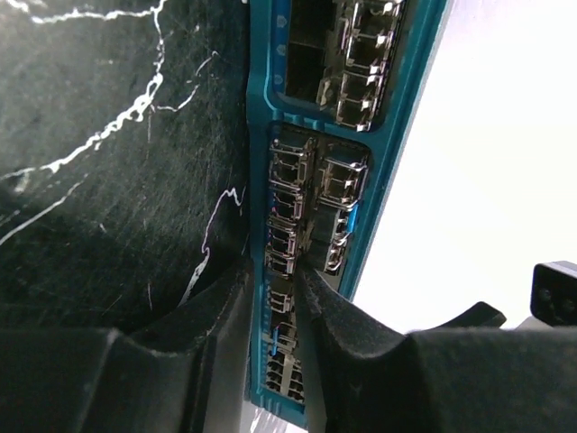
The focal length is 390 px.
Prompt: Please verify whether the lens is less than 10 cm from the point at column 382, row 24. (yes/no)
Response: yes

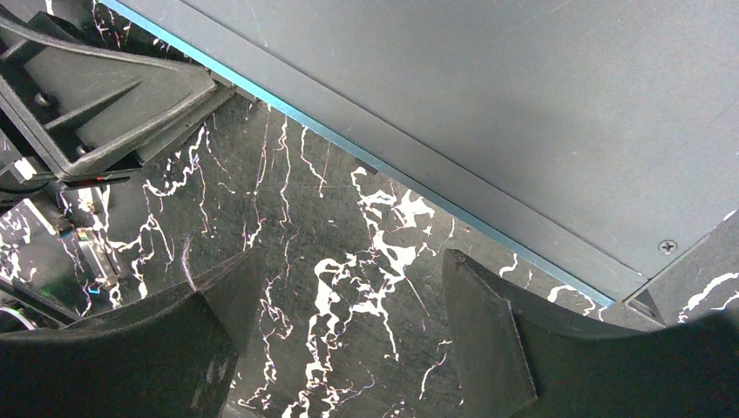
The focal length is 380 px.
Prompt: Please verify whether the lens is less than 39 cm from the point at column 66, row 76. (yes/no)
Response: yes

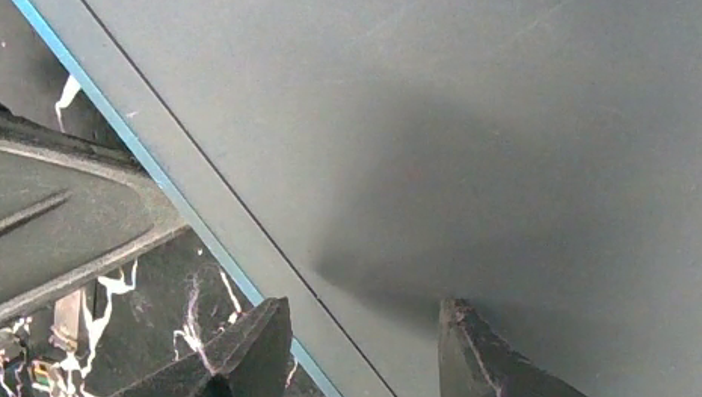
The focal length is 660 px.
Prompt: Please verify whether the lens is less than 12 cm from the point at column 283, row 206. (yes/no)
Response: no

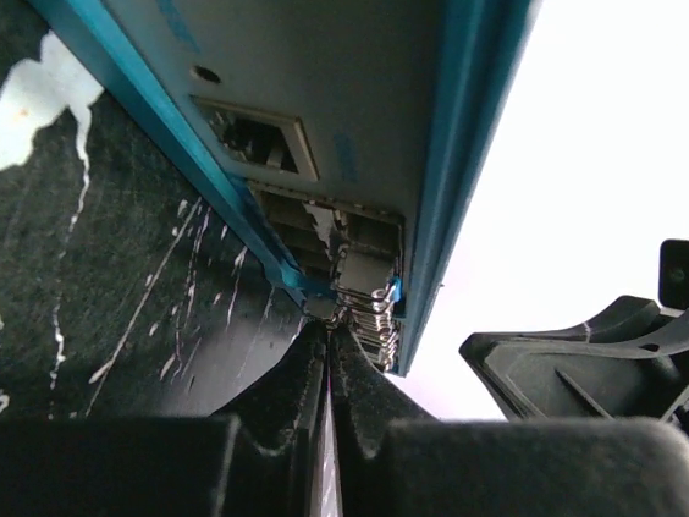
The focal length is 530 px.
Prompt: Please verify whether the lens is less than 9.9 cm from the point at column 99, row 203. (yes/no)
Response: yes

